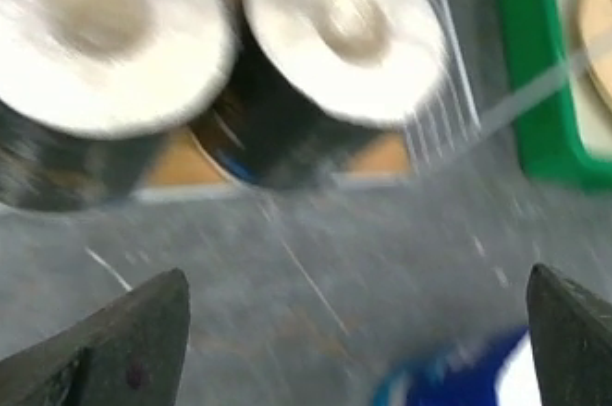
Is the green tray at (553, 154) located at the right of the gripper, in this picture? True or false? True.
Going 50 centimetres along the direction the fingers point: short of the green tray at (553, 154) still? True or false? False.
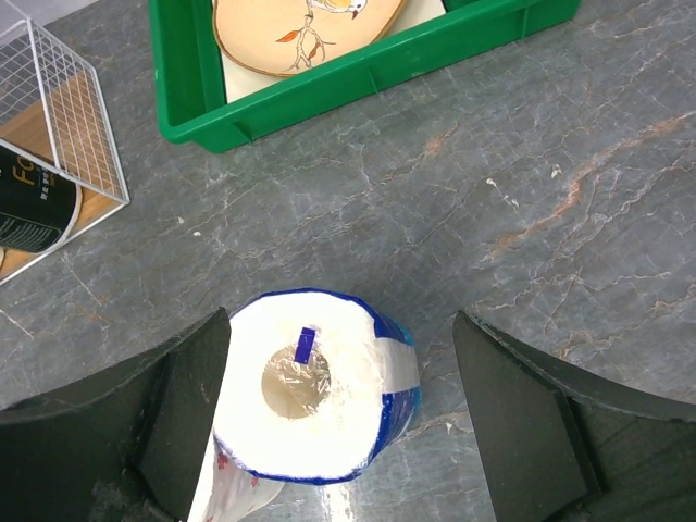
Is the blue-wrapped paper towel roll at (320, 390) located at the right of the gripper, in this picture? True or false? False.
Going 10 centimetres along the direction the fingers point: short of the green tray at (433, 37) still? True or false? True.
